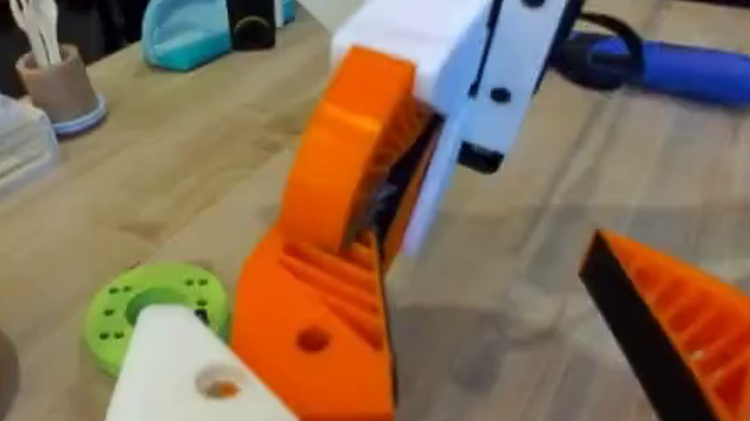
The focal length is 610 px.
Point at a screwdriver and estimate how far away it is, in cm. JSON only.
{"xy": [708, 76], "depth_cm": 55.1}
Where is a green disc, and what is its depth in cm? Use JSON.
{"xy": [169, 282], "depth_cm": 39.8}
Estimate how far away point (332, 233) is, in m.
0.149
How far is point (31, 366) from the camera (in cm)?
37.4
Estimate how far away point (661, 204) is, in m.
0.463
